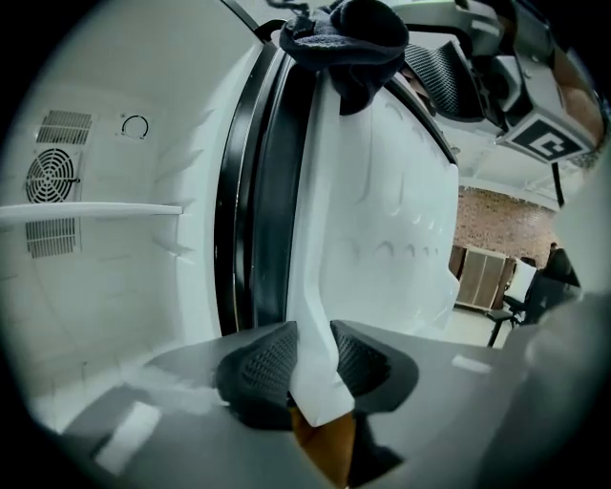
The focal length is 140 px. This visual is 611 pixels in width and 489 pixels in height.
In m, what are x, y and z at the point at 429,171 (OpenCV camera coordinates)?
(0.191, -0.125, 0.178)

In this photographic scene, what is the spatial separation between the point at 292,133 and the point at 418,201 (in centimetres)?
18.6

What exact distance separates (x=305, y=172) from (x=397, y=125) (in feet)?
0.53

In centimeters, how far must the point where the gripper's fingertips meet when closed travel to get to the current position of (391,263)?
11.2

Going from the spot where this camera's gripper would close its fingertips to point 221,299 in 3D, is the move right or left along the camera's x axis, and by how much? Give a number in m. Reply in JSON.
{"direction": "left", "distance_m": 0.083}

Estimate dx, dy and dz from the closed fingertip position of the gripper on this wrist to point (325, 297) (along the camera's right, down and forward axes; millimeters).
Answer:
(5, -8, 19)

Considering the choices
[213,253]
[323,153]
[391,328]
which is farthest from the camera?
[391,328]

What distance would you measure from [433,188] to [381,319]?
0.763ft

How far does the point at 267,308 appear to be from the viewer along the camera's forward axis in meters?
0.11

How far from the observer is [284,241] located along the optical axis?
0.291 feet

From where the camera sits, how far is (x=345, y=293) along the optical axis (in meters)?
0.14

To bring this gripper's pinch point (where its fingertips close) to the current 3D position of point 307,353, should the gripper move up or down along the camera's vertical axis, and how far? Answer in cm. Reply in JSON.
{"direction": "down", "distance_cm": 2.8}

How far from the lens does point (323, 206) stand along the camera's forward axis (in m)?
0.09

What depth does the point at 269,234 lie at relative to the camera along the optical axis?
0.277ft

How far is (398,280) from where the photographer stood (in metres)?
0.18

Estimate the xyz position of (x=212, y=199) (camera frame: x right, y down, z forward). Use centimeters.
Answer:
(-7.4, -3.7, 9.3)

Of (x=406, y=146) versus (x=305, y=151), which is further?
(x=406, y=146)

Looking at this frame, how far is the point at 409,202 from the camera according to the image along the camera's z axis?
0.16 metres

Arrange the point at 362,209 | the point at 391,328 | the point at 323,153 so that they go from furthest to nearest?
the point at 391,328 → the point at 362,209 → the point at 323,153

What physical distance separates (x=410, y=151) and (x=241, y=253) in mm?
234

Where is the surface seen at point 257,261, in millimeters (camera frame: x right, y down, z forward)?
(-35, 8, 89)

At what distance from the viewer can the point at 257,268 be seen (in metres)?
0.09

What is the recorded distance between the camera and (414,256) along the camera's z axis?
190 mm

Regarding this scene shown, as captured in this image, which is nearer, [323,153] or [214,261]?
[323,153]

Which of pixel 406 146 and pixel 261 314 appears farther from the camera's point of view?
pixel 406 146

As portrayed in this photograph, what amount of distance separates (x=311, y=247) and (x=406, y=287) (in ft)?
0.63

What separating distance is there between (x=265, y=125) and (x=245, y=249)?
0.10 meters
